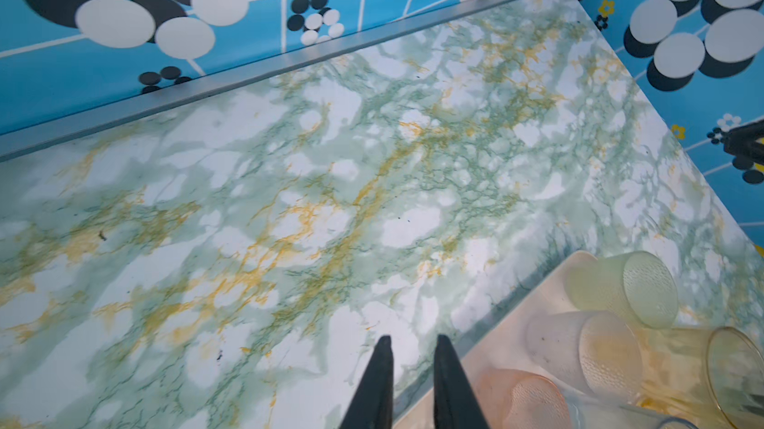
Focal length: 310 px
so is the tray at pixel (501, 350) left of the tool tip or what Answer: no
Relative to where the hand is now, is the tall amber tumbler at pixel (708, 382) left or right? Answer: right
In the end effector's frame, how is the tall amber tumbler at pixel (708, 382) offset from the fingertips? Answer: right: 26.5cm; down: 19.1cm; forward: 10.2cm
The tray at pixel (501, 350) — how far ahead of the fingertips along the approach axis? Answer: 17.6cm
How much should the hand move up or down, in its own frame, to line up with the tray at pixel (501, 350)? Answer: down: 24.9cm
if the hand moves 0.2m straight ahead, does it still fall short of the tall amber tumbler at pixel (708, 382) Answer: no
